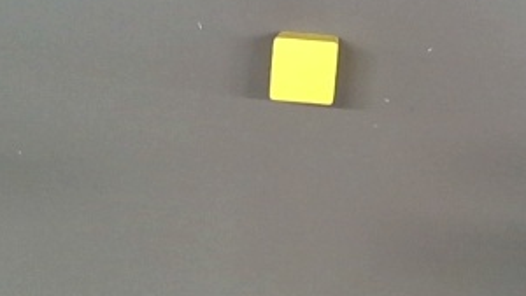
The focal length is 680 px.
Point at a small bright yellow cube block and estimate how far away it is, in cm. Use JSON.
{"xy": [305, 58], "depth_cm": 52.0}
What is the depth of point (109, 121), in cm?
58.0
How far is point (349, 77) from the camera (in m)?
0.571
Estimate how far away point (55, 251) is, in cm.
60.2
